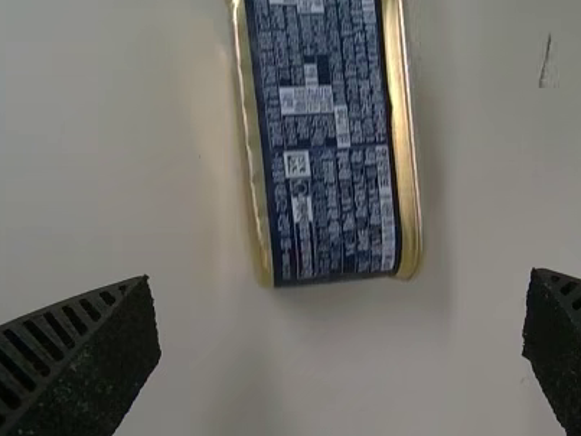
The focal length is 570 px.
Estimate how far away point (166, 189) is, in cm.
20.7
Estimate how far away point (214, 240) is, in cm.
21.4
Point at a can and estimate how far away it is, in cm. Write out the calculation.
Position in the image: (322, 71)
Opposite edges: (240, 129), (411, 116)
Size in the image = sqrt((411 - 240)^2 + (129 - 116)^2) = 171 px
Actual size ≈ 5.1 cm
Distance from the camera = focal length * actual size / size in the image = 570 * 5.1 / 171 = 17.0 cm
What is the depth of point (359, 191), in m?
0.169
